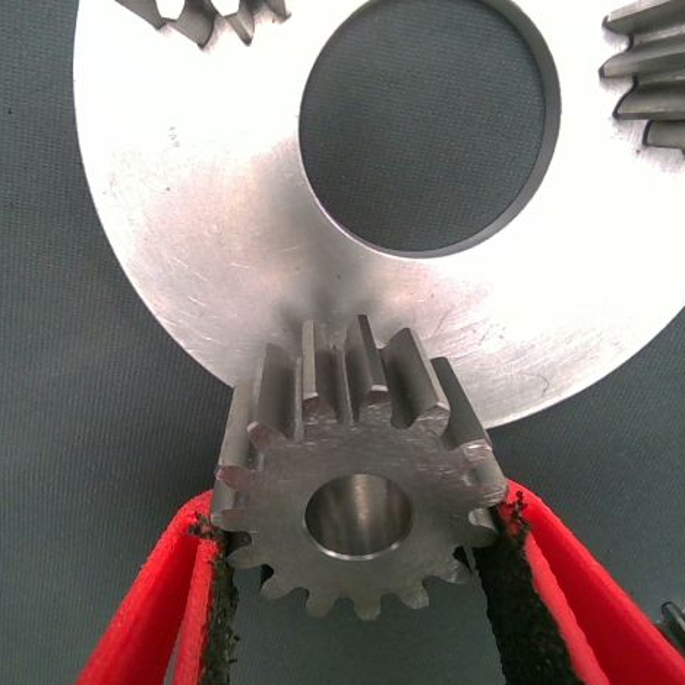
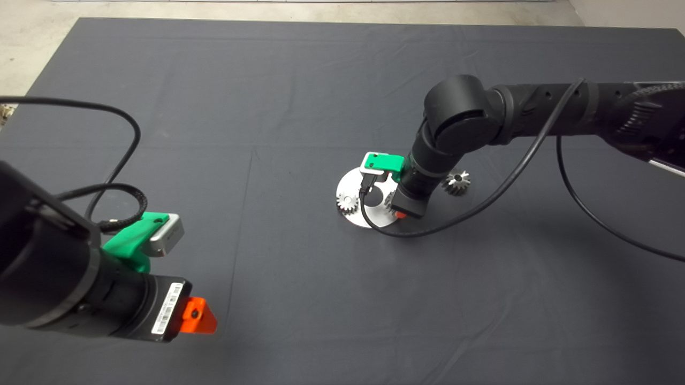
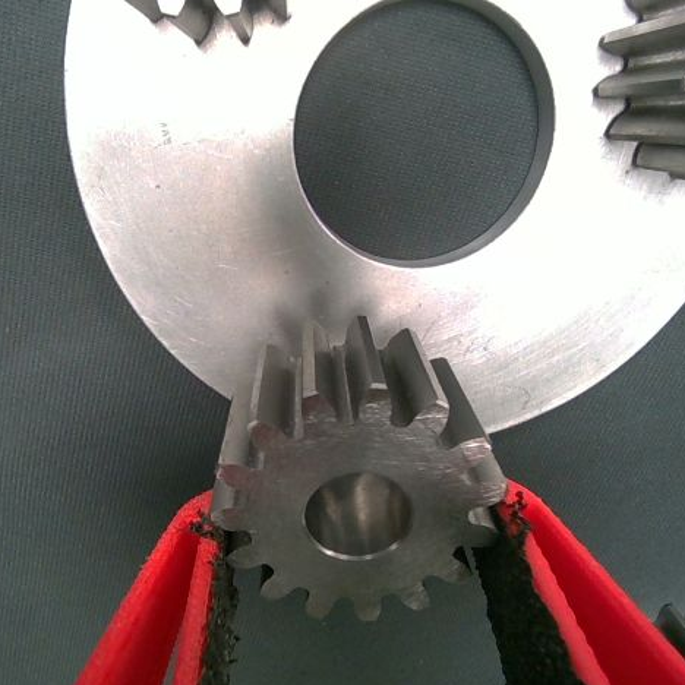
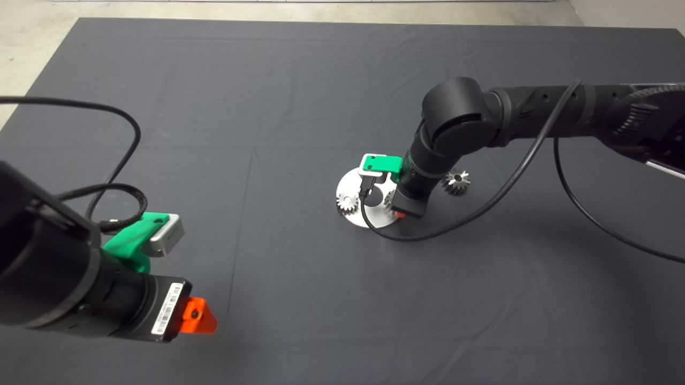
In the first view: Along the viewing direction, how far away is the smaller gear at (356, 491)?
3.5 in
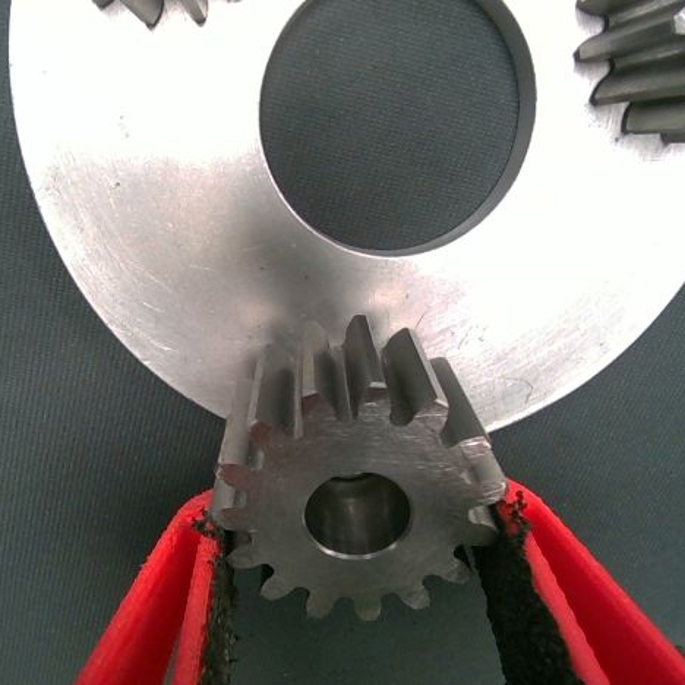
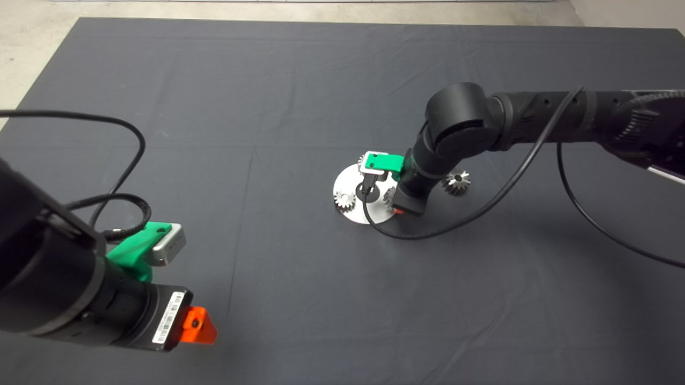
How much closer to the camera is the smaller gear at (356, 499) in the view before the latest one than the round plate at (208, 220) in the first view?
1.0 in
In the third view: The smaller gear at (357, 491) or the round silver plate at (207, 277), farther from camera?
the round silver plate
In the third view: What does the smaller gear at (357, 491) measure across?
1.5 in
